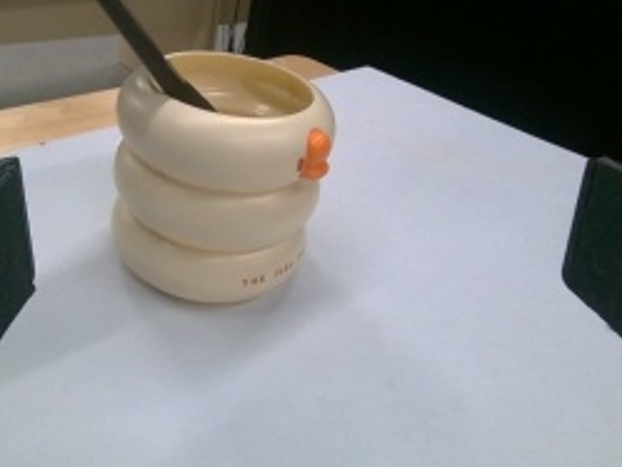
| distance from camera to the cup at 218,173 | 8.9 in. |
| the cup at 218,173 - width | 3.7 in. |
